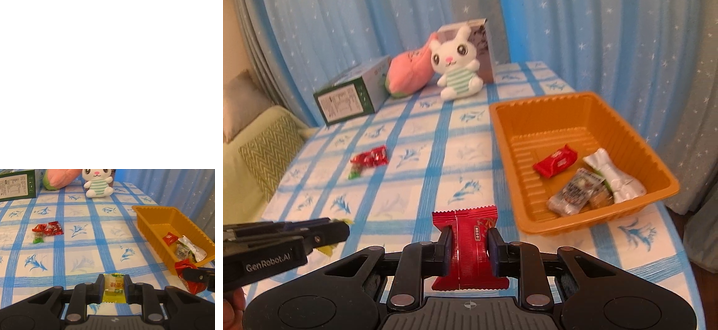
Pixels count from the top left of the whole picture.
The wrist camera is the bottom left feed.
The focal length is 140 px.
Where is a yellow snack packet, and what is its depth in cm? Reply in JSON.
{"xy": [113, 287], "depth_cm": 13.0}
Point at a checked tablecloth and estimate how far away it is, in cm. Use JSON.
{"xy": [80, 256], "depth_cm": 34.0}
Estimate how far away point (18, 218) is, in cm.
39.3
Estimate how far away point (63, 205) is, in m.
0.497
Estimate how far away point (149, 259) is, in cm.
37.6
